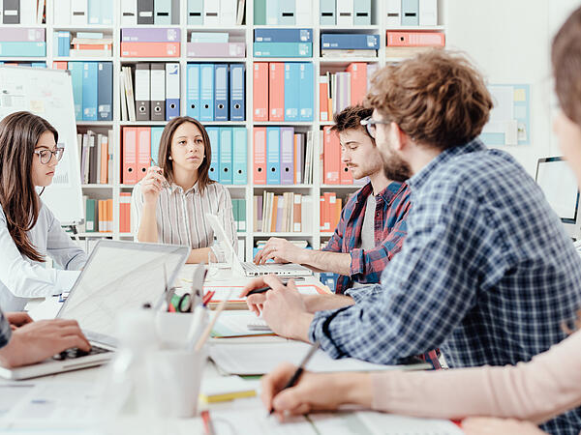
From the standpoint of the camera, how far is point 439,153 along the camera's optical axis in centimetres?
119

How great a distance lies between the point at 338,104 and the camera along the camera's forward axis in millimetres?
3606

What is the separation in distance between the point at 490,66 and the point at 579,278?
2965 millimetres

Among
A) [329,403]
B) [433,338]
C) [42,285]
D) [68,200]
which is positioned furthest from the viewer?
[68,200]

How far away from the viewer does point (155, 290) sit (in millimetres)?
1173

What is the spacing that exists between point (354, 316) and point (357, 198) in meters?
1.42

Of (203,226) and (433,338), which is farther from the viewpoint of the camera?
(203,226)

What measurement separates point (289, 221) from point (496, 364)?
2.71 metres

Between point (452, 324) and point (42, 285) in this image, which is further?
point (42, 285)

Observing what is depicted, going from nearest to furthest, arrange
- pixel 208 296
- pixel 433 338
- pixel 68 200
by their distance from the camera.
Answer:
pixel 433 338
pixel 208 296
pixel 68 200

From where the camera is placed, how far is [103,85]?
355 centimetres

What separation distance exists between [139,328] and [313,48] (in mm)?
3282

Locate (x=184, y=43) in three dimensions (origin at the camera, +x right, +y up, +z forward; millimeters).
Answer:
(-658, 1085, 3564)

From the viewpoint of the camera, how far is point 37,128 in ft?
6.65

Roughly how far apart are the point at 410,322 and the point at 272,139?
109 inches

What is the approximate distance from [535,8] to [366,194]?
6.91ft

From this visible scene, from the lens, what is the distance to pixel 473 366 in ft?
3.36

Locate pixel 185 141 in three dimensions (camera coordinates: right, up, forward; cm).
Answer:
(-52, 37, 282)

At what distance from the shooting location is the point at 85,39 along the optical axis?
140 inches

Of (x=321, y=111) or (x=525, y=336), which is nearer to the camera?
(x=525, y=336)

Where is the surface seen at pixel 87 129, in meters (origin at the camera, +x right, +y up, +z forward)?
(-1.32, 0.58, 3.75)

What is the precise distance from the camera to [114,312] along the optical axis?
45.2 inches

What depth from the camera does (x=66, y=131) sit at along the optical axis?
3.41 m
